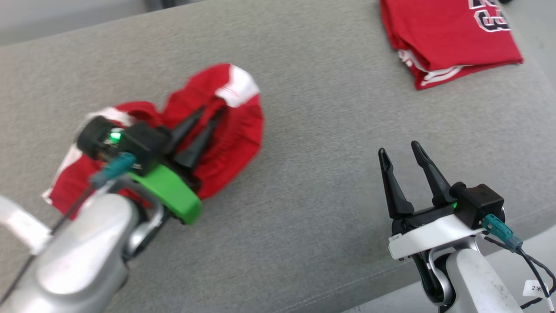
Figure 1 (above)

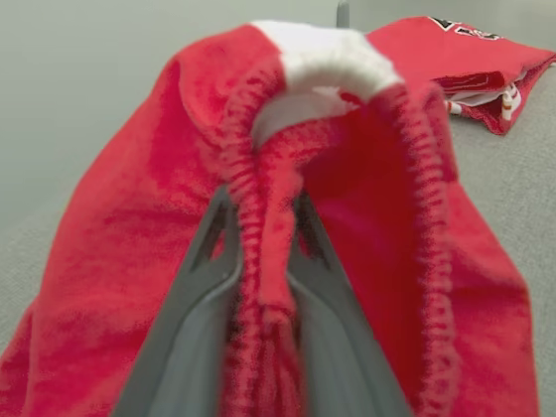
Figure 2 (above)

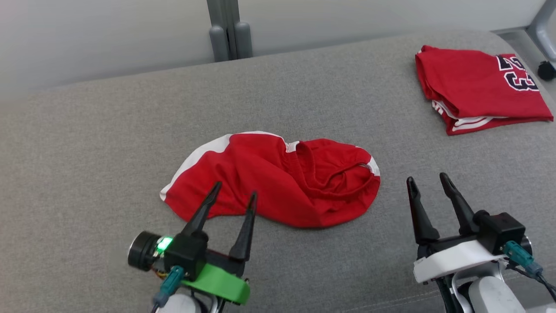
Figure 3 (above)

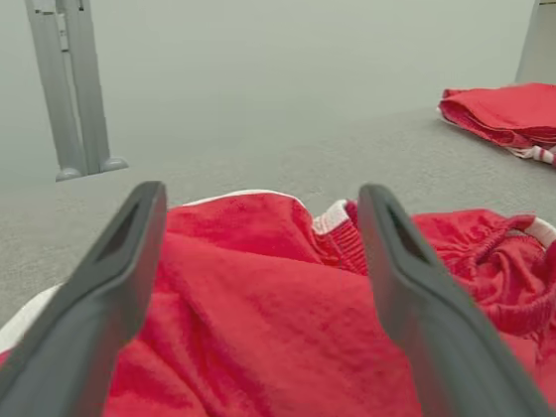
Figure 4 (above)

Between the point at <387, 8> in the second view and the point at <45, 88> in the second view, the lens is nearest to the point at <45, 88> in the second view.
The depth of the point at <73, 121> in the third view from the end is 665 millimeters.
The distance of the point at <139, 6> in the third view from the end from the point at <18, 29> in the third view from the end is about 187 millimeters.
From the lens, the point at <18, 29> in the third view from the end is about 549 millimeters away.
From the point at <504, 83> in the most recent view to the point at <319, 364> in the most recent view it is 1136 millimeters.
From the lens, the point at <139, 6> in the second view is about 675 millimeters away.
